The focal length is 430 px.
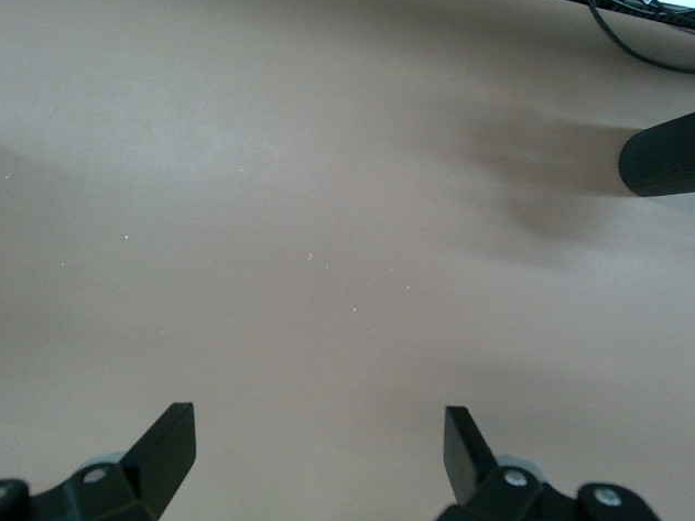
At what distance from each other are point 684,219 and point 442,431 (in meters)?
0.469

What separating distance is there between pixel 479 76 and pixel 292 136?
277mm

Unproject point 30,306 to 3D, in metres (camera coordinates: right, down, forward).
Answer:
(-0.470, 0.069, 0.629)

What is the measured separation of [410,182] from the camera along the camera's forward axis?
0.609 meters

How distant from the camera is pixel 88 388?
2.093 feet

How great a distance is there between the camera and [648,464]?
63.5 cm

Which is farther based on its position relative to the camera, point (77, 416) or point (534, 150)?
point (77, 416)

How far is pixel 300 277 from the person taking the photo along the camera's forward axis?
62.1 cm

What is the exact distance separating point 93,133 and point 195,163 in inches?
6.04

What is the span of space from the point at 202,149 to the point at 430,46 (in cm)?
35.3

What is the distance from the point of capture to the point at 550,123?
1.966 feet

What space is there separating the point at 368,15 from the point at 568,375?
59.5 centimetres

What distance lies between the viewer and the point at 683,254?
2.001ft

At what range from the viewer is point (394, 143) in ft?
1.984

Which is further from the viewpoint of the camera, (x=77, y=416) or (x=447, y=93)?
(x=77, y=416)

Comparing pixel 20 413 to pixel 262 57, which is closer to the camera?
pixel 262 57

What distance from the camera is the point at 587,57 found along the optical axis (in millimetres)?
592

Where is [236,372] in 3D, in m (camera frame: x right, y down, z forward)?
(-0.165, 0.167, 0.633)

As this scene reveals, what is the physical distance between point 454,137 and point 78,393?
672 millimetres

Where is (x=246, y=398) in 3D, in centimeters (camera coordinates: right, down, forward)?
(-15.1, 20.6, 63.6)

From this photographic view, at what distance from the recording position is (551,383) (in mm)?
628
